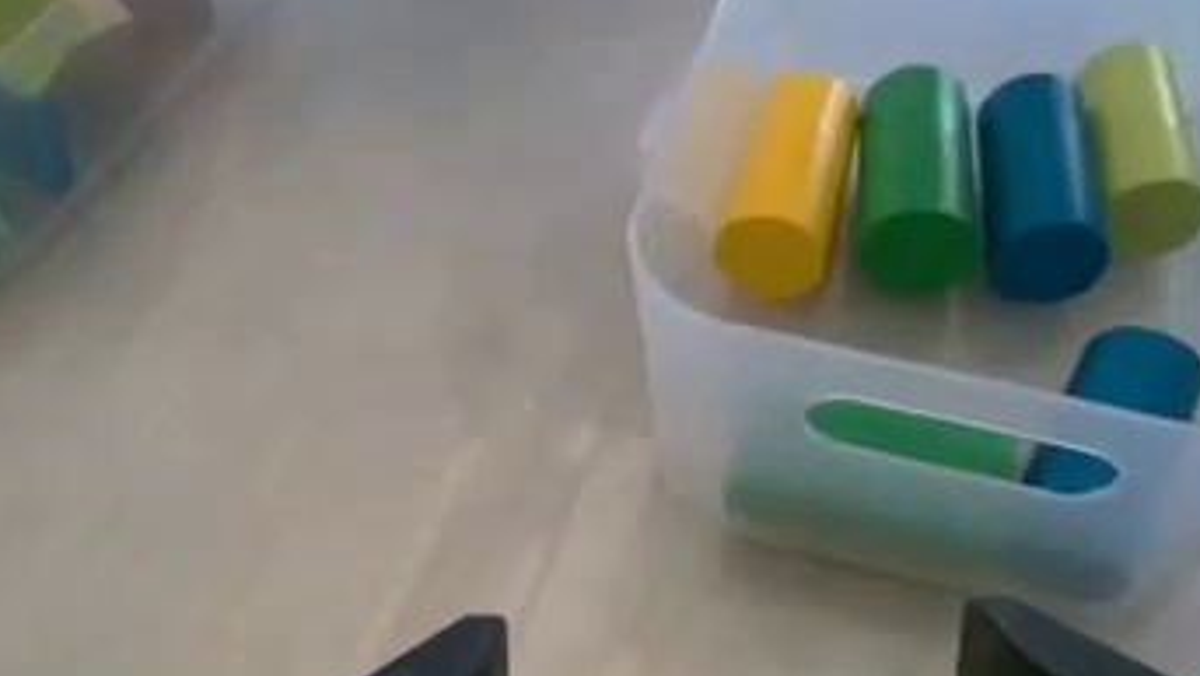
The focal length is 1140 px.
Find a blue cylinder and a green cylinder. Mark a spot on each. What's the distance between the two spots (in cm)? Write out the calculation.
Blue cylinder: pixel (1037, 148), depth: about 29.4 cm
Green cylinder: pixel (918, 243), depth: about 28.8 cm
Offset in the image plane: about 4.2 cm
Depth offset = 29.4 - 28.8 = 0.6 cm
Straight-line distance = sqrt(offset in the image plane^2 + depth offset^2) = sqrt(4.2^2 + 0.6^2) = 4.2 cm
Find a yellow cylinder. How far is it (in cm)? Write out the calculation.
Position in the image: (785, 194)
Edges: (735, 172), (840, 198)
Span in pixels = sqrt((840 - 735)^2 + (198 - 172)^2) = 108 px
True span: about 2.8 cm
Distance from the camera = focal length * true span / span in pixels = 1140 * 2.8 / 108 = 29.6 cm
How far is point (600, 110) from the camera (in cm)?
35.6
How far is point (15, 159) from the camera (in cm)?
31.1
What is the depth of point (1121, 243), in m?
0.302
